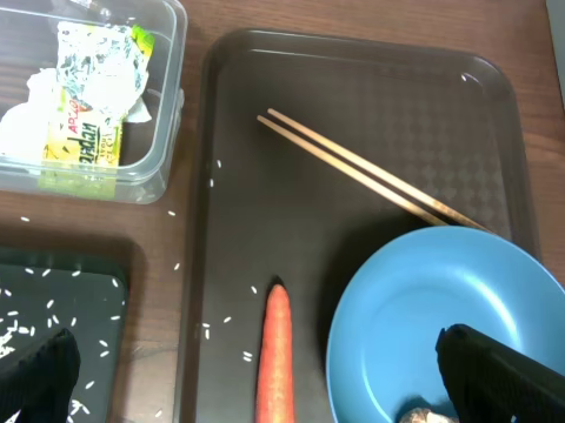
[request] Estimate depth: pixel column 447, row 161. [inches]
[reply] 14.3in
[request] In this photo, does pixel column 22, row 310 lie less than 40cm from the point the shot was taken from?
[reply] yes
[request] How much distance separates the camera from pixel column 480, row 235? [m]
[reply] 0.298m
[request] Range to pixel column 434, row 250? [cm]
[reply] 30.8cm
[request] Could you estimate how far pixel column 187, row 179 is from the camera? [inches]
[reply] 12.5in
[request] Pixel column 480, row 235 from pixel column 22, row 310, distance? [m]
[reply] 0.348m
